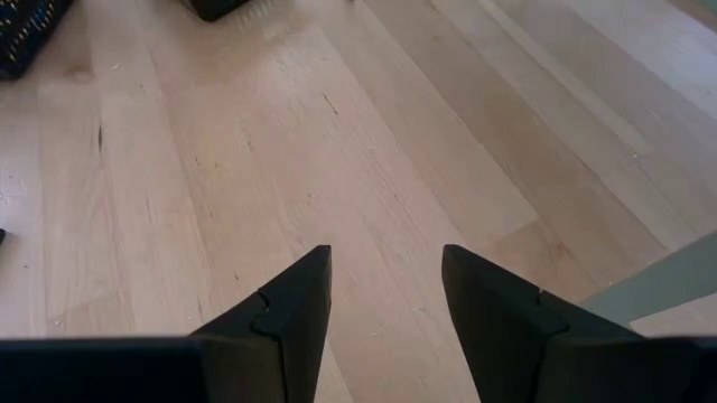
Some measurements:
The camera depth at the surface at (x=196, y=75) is 29 centimetres.
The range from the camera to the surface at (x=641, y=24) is 28 centimetres.
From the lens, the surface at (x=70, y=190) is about 25 centimetres away.
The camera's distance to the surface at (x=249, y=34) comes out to 31 centimetres.
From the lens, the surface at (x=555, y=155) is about 23 centimetres away.
